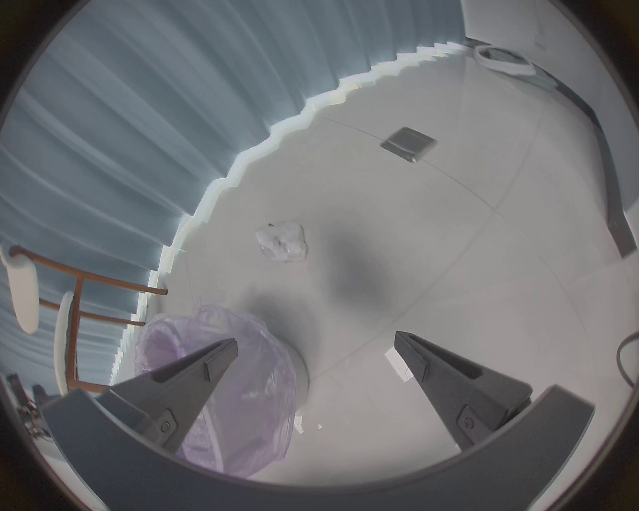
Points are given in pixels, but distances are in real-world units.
> Measure the spot at pixel 429,240 to the spot at pixel 248,139, straight line.
72.9 cm
> What's the depth to the spot at pixel 313,224?
41.3 cm
> how far away is the spot at pixel 466,165 from the camera in this shot
30.3 cm
> Give the depth of the spot at pixel 290,296 relative to the camera.
37.5 cm
> Compute the depth of the spot at pixel 429,240 in camera coordinates.
29.8 cm
